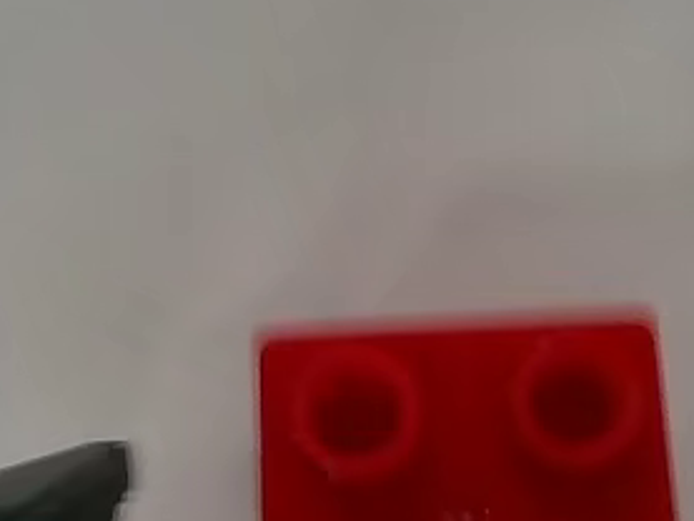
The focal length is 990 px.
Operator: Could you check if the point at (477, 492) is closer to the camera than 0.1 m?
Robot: yep
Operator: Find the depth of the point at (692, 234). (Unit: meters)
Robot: 0.12 m
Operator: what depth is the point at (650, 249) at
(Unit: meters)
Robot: 0.12 m
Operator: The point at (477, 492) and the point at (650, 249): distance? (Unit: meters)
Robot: 0.05 m
